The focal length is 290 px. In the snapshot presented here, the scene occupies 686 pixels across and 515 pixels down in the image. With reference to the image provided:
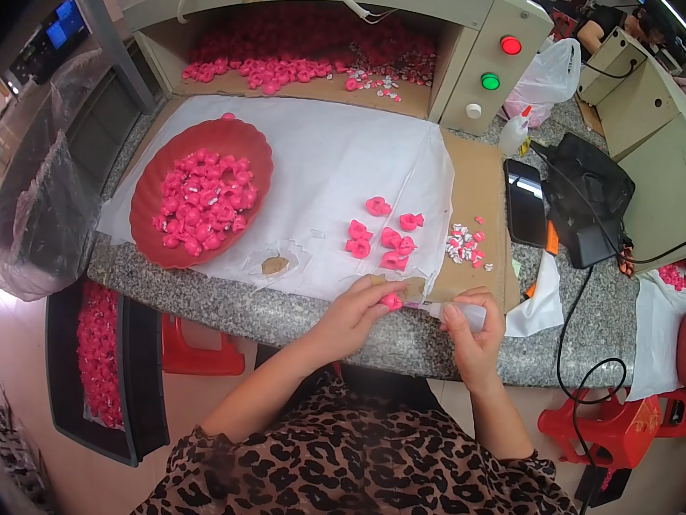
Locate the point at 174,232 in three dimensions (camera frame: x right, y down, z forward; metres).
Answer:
(-0.254, -0.041, 0.377)

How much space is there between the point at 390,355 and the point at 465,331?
124mm

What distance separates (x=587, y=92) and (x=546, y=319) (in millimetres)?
711

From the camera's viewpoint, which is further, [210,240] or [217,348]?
[217,348]

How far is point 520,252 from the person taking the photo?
0.397m

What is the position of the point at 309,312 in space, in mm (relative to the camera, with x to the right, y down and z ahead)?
(-46, 73, 377)

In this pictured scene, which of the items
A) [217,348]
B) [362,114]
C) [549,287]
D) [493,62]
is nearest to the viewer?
[493,62]

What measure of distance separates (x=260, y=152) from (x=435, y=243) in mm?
311

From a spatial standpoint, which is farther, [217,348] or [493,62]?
[217,348]

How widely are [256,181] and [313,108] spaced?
16.8 cm

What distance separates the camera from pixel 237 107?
1.560 feet

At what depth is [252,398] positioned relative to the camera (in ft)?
0.985

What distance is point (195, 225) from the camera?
14.84 inches

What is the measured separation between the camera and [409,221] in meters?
0.379

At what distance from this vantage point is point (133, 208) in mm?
386

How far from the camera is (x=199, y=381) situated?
1.295 metres

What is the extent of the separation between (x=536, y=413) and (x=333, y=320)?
4.207 feet

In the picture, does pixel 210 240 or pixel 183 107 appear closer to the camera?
pixel 210 240

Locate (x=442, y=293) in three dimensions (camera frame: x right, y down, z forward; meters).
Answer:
(0.134, 0.048, 0.373)

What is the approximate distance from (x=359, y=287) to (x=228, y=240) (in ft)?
0.665

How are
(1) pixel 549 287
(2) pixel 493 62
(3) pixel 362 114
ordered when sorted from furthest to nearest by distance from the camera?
(3) pixel 362 114 > (1) pixel 549 287 > (2) pixel 493 62

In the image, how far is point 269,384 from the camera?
30.3 centimetres

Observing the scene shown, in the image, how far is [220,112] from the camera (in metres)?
0.476
